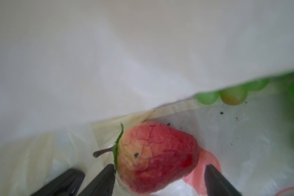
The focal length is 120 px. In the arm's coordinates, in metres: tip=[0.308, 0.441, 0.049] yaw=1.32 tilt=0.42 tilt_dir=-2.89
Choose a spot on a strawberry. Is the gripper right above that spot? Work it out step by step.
Strawberry: at (157, 154)
Spot straight below the gripper: (162, 171)
Error right in the image ≈ -0.001 m
Error up in the image ≈ 0.017 m
Image right, in the arm's axes = (cos(yaw), sin(yaw)) = (cos(1.32), sin(1.32)) = (0.248, 0.969)
Image up, in the arm's axes = (-sin(yaw), cos(yaw)) = (-0.969, 0.248)
Move = error right · image right + error up · image up = -0.001 · (0.248, 0.969) + 0.017 · (-0.969, 0.248) = (-0.017, 0.003) m
Goal = tip + move = (0.308, 0.441) + (-0.017, 0.003) = (0.291, 0.444) m
Length of the move = √((-0.017)² + 0.003²) = 0.017 m
Lined up (within 0.02 m)? 0.017 < 0.02, so yes
